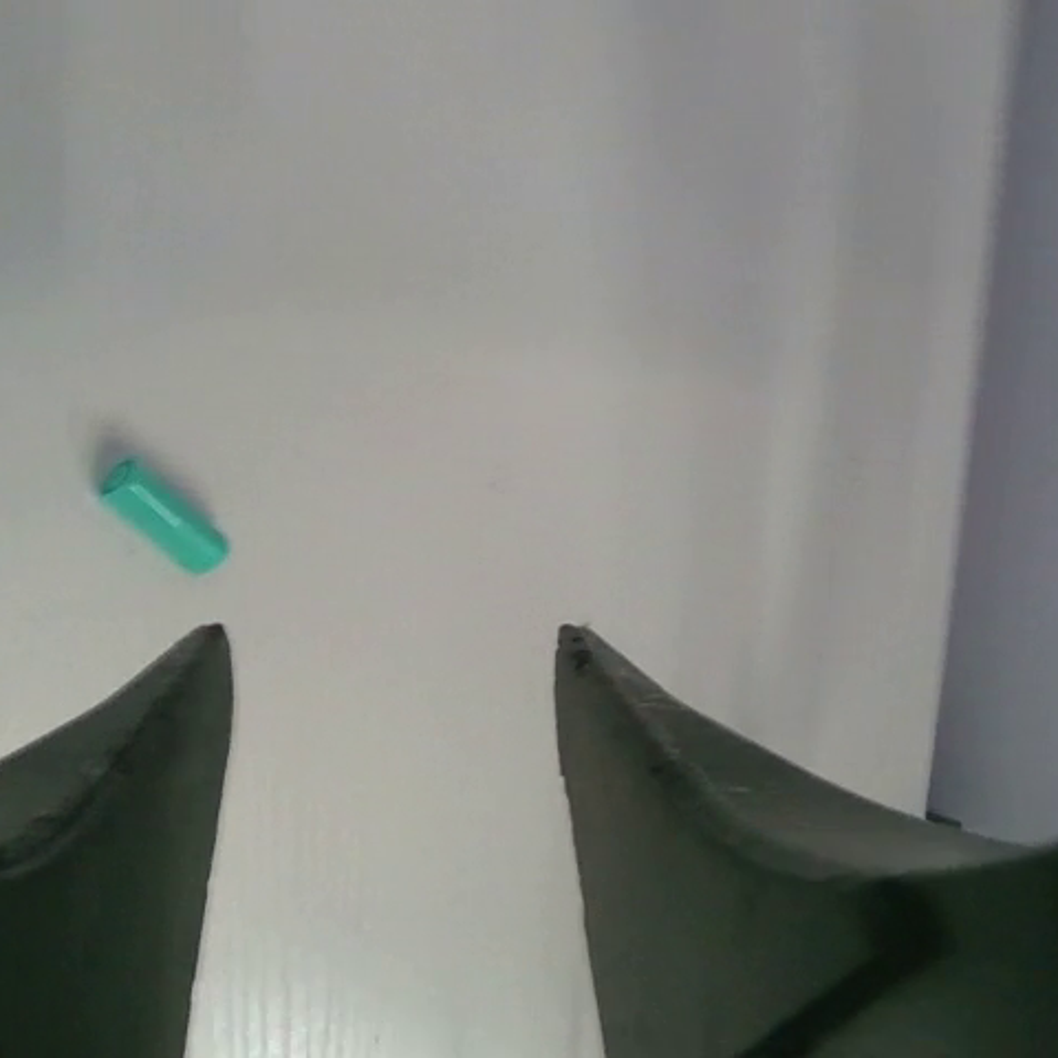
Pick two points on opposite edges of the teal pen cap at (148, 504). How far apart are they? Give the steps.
Real size ≈ 3.4 cm
Edge pixels: (109, 472), (221, 564)
Size in the image = √((221 − 109)² + (564 − 472)²) = 145 px
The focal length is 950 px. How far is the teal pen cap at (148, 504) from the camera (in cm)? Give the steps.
Depth = focal length × real size ÷ size in the image = 950 × 3.4 ÷ 145 = 22.3 cm
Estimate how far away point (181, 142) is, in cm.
20.9
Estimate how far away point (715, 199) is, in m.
0.359
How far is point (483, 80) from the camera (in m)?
0.270
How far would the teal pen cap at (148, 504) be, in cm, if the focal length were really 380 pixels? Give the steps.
Depth = focal length × real size ÷ size in the image = 380 × 3.4 ÷ 145 = 8.9 cm
